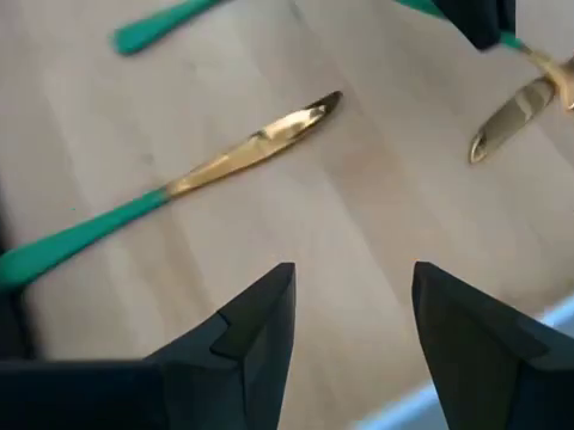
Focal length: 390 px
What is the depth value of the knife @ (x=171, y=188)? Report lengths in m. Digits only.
0.247
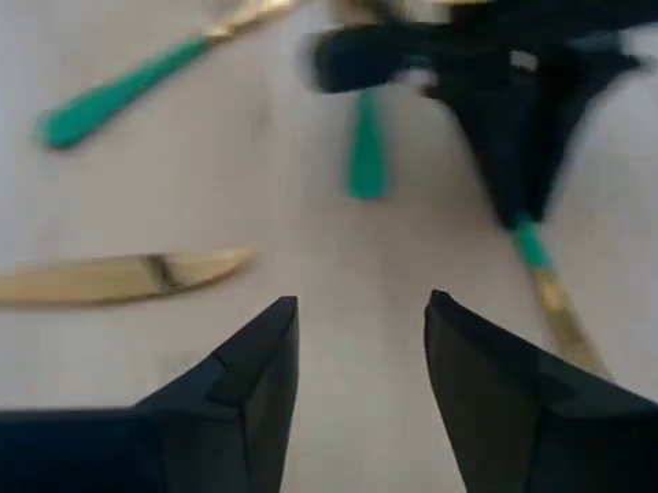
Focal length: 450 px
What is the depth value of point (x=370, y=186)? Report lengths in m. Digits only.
0.222
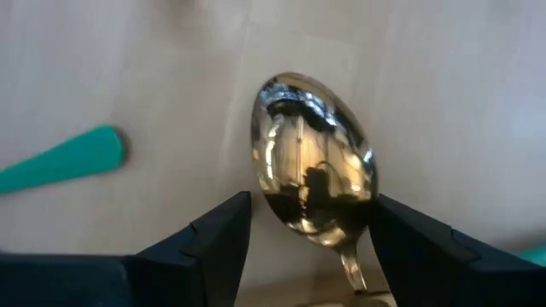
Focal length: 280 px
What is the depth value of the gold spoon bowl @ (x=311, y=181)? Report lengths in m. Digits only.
0.094
